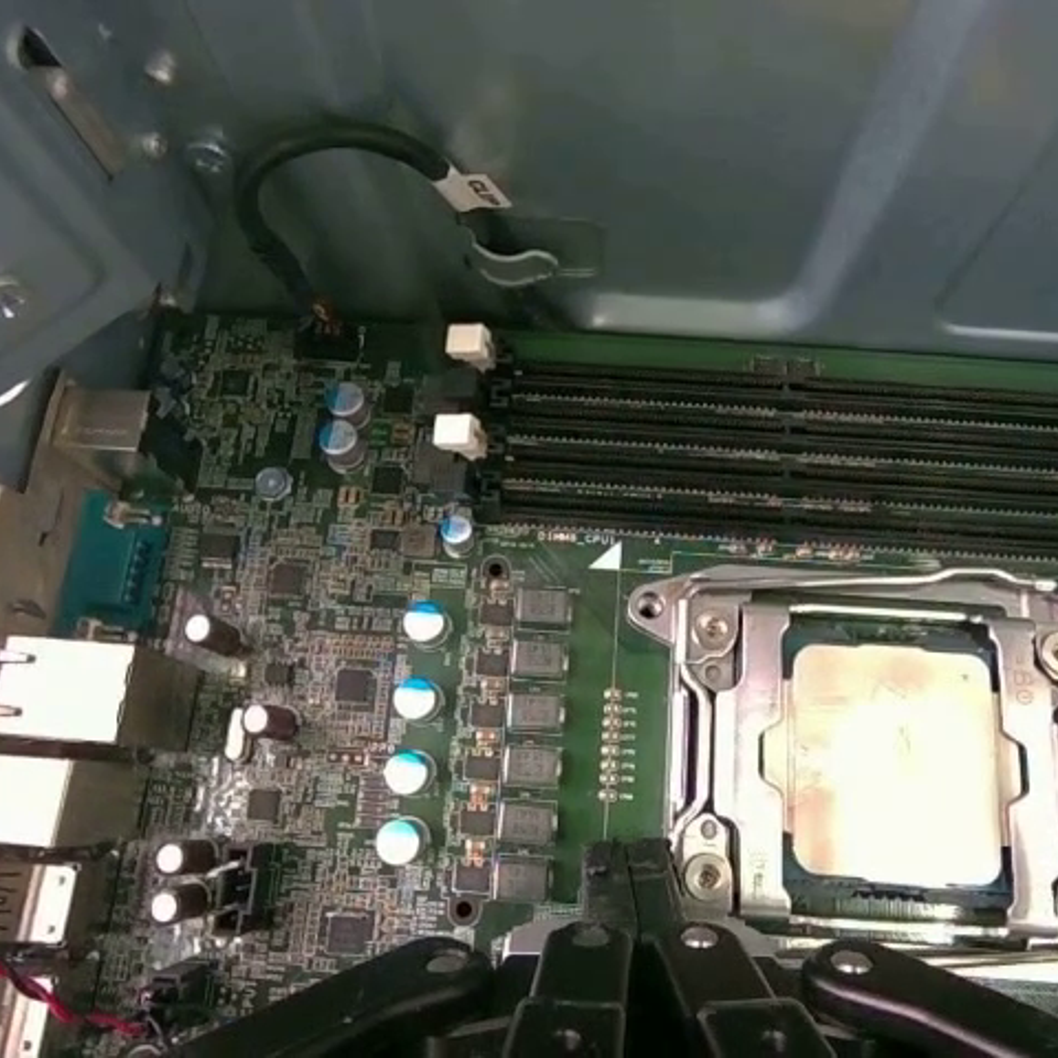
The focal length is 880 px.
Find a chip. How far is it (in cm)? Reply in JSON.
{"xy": [523, 821], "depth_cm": 16.2}
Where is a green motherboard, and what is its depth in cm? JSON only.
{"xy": [318, 567], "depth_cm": 18.2}
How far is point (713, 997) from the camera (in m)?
0.10
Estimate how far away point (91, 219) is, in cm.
12.9
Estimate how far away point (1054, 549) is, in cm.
18.1
